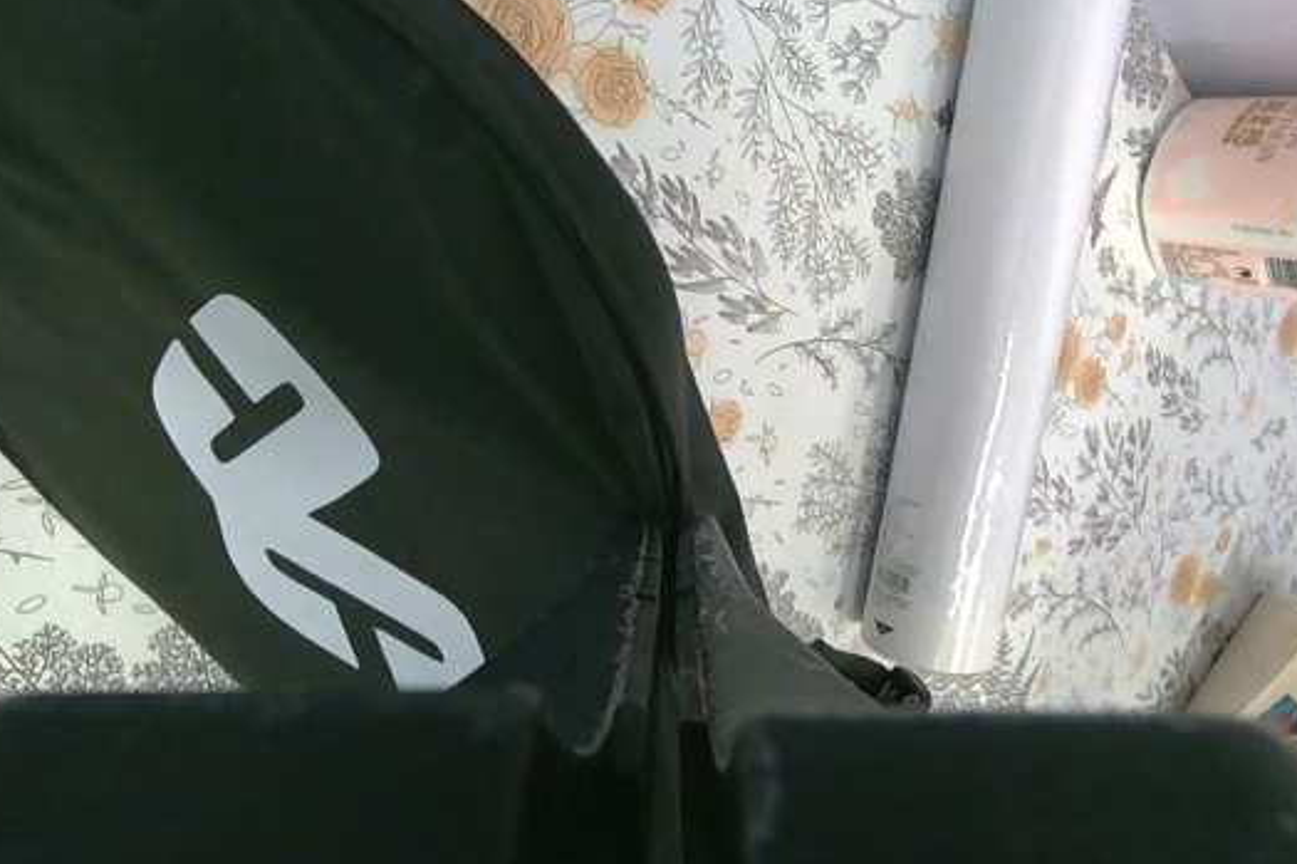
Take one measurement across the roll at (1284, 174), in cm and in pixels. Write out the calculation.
True span ~ 10.7 cm
Opposite edges: (1284, 97), (1284, 295)
Span in pixels = 295 - 97 = 198 px
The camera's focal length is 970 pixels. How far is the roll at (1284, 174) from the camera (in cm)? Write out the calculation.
Distance = focal length * true span / span in pixels = 970 * 10.7 / 198 = 52.4 cm
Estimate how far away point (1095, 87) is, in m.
0.406
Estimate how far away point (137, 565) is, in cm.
25.3
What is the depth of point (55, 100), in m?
0.193
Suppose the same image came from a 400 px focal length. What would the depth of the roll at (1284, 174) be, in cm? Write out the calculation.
Distance = focal length * true span / span in pixels = 400 * 10.7 / 198 = 21.6 cm
